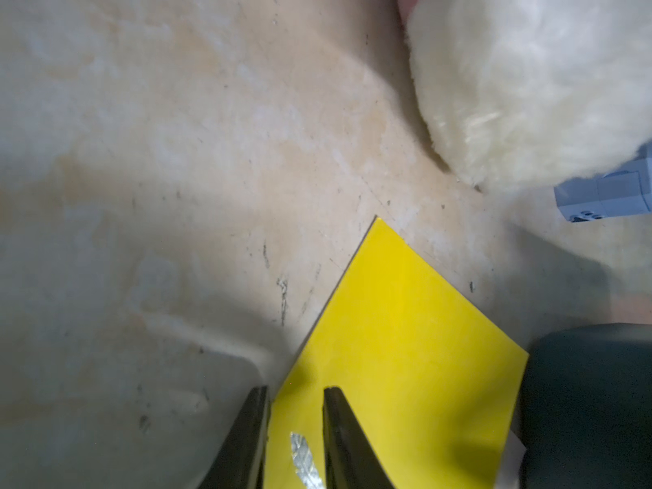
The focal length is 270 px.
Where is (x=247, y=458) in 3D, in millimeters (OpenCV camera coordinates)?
(-19, 47, 63)

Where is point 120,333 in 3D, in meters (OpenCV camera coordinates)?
(-0.060, 0.024, 0.073)

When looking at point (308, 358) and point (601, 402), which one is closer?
point (308, 358)

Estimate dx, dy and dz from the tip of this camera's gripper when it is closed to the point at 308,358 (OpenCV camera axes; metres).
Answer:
(0.002, -0.009, 0.012)

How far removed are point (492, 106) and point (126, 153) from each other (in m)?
0.121

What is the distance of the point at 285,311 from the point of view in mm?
104

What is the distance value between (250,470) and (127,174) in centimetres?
8.3

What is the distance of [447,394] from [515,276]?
109 mm

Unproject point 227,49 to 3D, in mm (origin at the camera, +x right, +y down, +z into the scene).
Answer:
(-37, -68, 98)

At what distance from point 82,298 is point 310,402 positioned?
0.082 m

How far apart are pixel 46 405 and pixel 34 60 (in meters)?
0.086

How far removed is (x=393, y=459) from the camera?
6.5cm

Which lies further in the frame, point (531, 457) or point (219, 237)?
point (531, 457)

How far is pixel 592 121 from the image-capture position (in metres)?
0.097

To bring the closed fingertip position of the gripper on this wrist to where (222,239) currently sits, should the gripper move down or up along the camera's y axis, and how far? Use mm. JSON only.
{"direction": "up", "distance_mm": 52}

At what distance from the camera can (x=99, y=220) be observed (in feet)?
0.237

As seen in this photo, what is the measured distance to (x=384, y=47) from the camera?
0.147 metres

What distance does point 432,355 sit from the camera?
148 millimetres

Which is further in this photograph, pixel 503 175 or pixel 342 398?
pixel 503 175

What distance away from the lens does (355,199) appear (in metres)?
0.128

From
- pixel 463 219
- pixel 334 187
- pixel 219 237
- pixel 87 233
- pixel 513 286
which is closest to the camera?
pixel 87 233

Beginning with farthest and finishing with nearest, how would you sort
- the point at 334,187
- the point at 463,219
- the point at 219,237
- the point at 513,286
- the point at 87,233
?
the point at 513,286 > the point at 463,219 > the point at 334,187 > the point at 219,237 > the point at 87,233

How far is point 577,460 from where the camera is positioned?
0.557ft

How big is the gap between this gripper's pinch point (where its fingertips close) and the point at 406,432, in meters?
0.066

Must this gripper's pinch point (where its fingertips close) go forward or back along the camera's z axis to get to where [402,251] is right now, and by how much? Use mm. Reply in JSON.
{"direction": "forward", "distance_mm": 48}

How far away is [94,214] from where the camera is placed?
72mm

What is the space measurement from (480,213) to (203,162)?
17.4 centimetres
